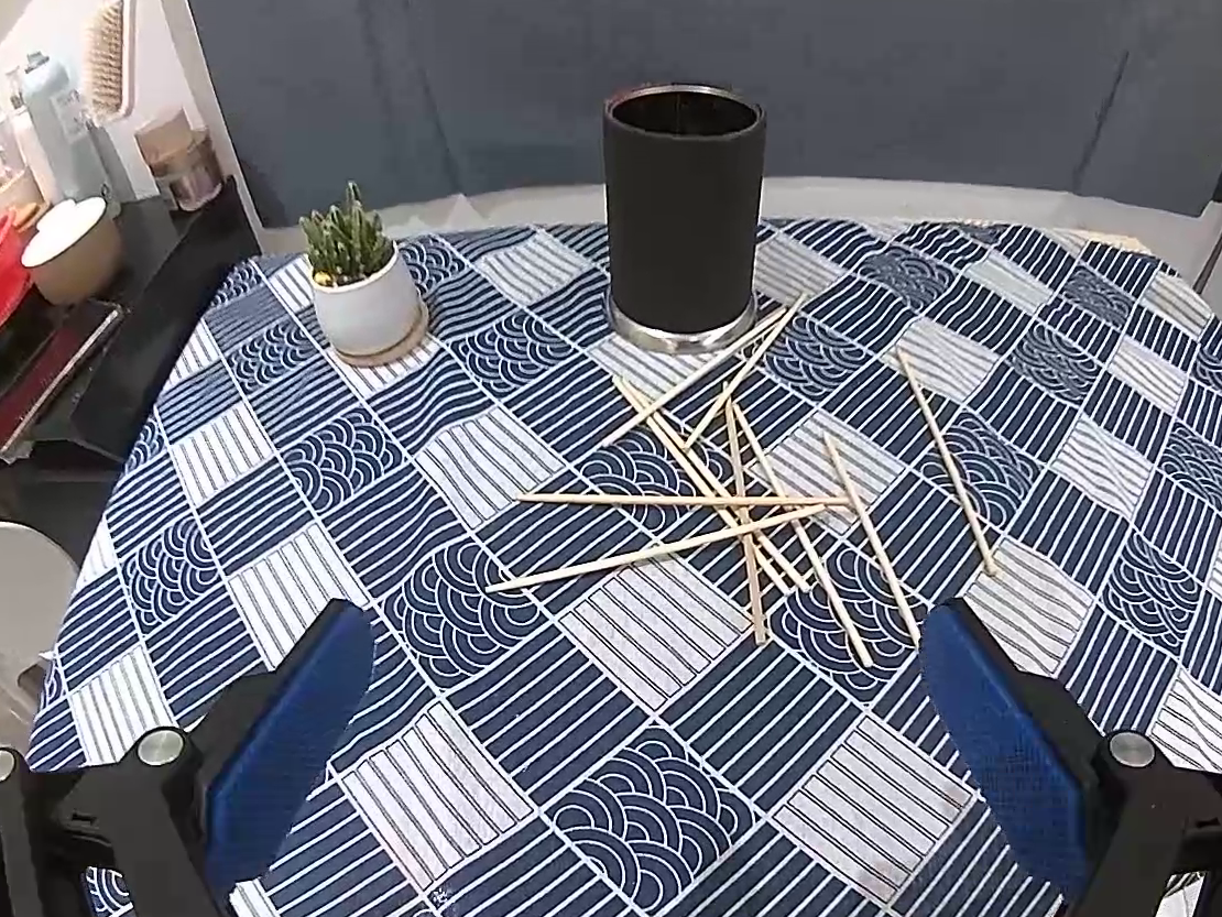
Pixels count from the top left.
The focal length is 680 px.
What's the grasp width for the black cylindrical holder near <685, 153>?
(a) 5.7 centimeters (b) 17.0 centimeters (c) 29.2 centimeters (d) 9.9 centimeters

(d) 9.9 centimeters

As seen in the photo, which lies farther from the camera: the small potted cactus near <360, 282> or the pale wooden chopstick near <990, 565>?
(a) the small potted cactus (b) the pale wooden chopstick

(a) the small potted cactus

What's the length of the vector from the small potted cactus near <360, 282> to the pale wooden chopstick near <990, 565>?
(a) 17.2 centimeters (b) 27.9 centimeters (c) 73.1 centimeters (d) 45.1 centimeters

(d) 45.1 centimeters

